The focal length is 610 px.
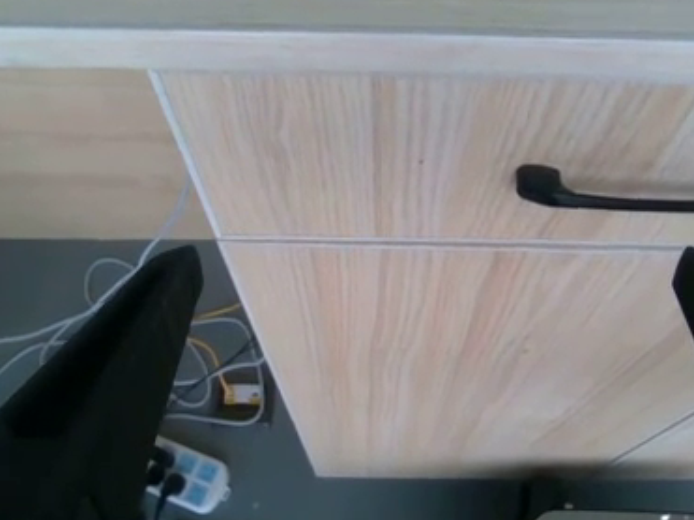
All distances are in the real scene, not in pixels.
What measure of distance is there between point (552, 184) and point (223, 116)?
151mm

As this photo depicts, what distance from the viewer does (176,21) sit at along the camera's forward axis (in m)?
0.230

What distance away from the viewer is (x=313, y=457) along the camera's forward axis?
814 millimetres

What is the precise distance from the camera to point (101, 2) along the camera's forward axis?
9.24 inches

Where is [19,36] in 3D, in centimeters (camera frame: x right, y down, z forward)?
(-11.5, -7.9, 23.5)

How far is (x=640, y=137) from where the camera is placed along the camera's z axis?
266mm

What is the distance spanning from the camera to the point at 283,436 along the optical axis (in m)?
0.997

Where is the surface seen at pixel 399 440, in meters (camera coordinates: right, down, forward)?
(0.064, 0.215, 0.728)

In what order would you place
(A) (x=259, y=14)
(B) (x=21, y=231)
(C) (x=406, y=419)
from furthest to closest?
1. (B) (x=21, y=231)
2. (C) (x=406, y=419)
3. (A) (x=259, y=14)

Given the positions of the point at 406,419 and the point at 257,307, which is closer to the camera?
the point at 257,307

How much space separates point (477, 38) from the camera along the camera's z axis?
225mm

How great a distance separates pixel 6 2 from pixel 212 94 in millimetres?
75

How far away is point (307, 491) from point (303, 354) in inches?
21.13

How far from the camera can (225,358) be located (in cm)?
105.2

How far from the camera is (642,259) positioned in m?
0.356

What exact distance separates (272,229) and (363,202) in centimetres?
5.6

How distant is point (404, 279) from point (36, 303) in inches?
36.20

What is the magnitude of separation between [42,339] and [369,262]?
88.9 centimetres

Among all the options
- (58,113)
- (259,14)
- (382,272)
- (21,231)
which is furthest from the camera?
(21,231)

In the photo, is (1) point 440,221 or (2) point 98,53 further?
(1) point 440,221

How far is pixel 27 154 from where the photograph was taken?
3.198 ft

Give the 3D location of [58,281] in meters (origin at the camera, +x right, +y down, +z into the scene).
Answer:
(-0.497, 0.039, 1.128)

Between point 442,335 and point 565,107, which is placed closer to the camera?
point 565,107
